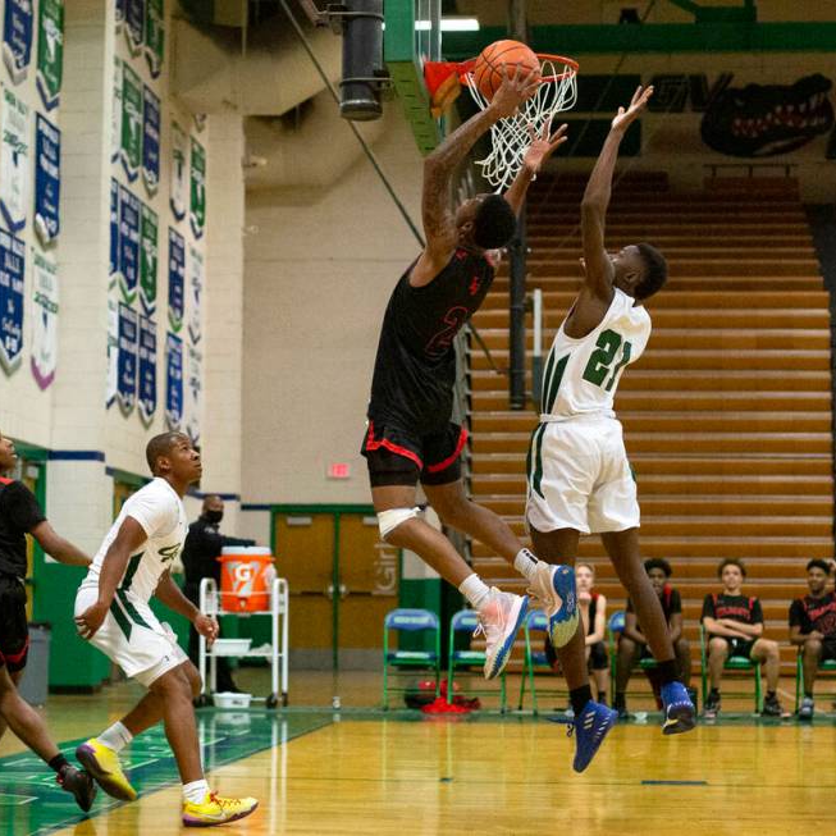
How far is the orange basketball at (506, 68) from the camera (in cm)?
644.5
